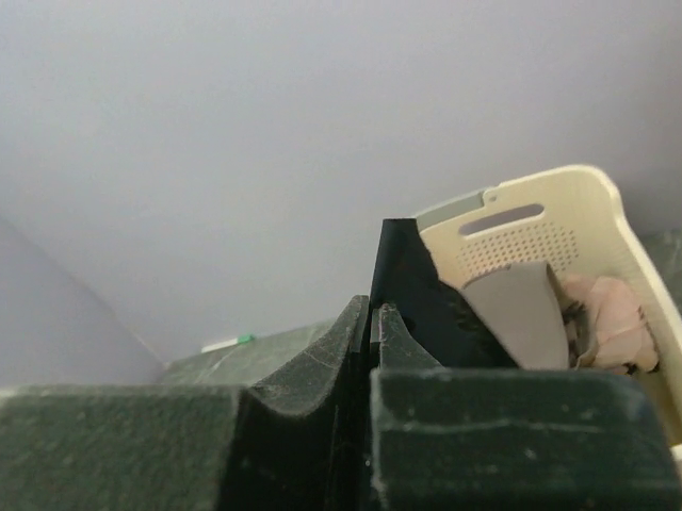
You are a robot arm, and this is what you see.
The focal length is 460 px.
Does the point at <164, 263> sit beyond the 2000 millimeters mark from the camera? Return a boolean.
False
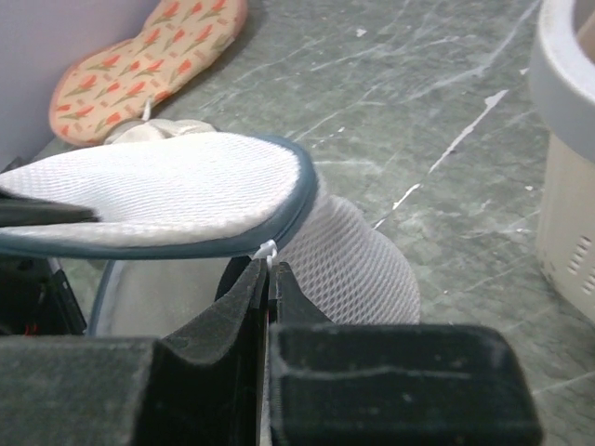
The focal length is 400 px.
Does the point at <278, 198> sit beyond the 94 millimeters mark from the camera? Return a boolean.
True
